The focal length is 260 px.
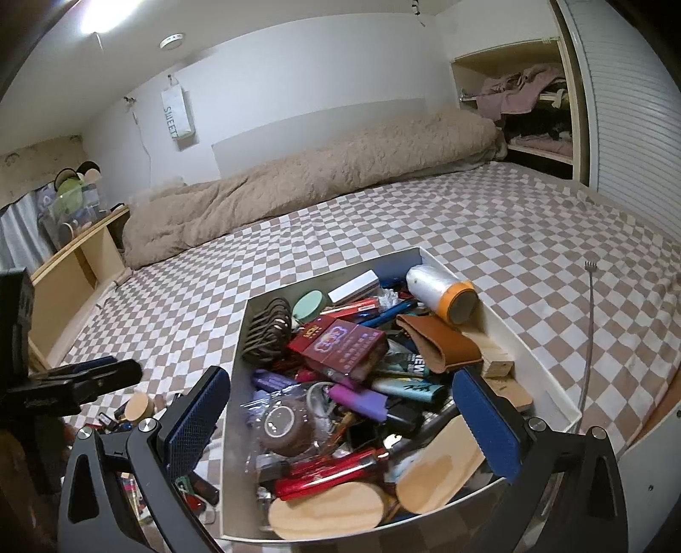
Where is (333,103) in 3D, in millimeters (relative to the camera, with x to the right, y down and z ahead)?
(-47, -958, 1077)

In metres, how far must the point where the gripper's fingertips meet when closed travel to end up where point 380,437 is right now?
0.098

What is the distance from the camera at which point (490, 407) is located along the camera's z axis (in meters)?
0.075

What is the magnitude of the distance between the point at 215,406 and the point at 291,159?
47.13 inches

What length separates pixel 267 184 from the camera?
1025 millimetres

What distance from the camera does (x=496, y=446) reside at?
66 millimetres

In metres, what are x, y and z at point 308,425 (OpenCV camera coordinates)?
(-0.027, 0.105, 0.188)

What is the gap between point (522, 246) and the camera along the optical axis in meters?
0.476

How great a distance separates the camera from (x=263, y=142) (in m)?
1.124

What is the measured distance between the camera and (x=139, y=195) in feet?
3.376

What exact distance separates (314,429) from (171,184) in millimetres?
1367

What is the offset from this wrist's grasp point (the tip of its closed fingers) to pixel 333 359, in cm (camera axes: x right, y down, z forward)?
(-0.9, 2.1, 9.5)

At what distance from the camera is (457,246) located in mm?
539

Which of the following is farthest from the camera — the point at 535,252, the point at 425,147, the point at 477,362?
the point at 425,147

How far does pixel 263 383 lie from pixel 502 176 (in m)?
1.095

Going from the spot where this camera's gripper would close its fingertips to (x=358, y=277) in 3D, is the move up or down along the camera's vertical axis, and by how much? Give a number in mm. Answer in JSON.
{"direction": "up", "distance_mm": 59}

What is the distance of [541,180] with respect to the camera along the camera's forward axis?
732mm

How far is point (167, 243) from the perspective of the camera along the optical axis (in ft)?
3.153

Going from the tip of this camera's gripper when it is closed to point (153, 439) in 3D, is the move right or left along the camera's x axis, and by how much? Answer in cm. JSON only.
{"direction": "left", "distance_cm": 6.0}

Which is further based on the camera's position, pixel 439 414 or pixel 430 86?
pixel 430 86

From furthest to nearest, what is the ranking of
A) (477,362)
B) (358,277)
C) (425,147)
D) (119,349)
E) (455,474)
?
(425,147), (119,349), (358,277), (477,362), (455,474)

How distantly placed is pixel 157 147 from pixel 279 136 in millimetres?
686

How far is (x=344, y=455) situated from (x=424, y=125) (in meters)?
1.336

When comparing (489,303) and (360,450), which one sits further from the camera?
(489,303)

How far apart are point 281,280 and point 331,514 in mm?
512

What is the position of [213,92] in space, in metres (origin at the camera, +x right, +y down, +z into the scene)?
(-0.651, -1.004, 0.912)
